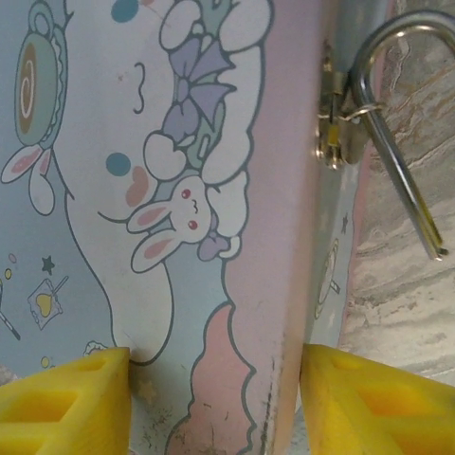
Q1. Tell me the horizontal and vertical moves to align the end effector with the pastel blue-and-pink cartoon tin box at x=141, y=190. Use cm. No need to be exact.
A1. 2 cm to the left and 4 cm up

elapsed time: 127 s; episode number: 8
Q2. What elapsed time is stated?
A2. The stated elapsed time is 127 s.

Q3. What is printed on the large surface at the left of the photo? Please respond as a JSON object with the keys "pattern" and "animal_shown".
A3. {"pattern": "cartoon illustration", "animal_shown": "rabbit"}

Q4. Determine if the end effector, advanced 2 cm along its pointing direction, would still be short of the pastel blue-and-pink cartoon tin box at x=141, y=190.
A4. No

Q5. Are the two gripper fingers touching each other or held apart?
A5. Held apart.

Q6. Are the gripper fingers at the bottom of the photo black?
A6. No, they are yellow.

